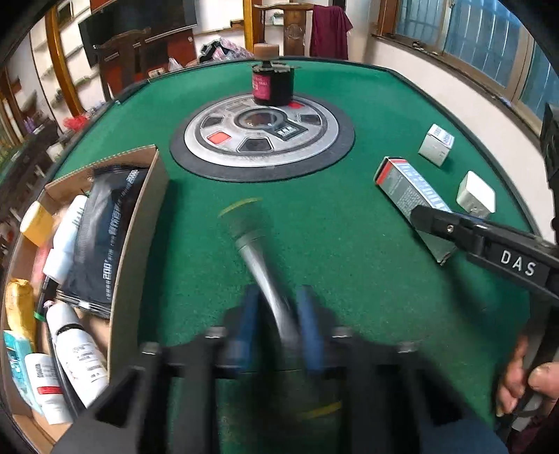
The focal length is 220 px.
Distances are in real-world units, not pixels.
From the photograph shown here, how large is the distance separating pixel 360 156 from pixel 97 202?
0.240 meters

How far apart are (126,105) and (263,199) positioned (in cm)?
46.5

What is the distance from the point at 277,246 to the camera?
0.147 m

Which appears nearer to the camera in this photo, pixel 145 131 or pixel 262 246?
pixel 262 246

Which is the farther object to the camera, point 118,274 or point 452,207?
point 452,207

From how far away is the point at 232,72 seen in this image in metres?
0.376

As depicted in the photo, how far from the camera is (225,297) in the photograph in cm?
12.8

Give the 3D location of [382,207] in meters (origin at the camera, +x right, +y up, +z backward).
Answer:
(0.088, 0.023, -0.166)

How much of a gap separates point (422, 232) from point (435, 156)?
0.428ft

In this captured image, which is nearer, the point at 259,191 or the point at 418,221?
the point at 418,221

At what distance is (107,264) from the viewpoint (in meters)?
0.105

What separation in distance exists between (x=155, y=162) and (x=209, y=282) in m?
0.104

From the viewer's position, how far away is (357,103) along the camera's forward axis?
11.06 inches

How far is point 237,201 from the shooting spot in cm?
16.9

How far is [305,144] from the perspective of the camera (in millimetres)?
208

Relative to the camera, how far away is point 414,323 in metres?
0.114

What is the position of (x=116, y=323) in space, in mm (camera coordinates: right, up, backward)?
(-89, -49, -85)

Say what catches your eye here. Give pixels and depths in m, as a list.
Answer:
- marker (260, 265): 0.133 m
- cardboard box (134, 244): 0.117 m
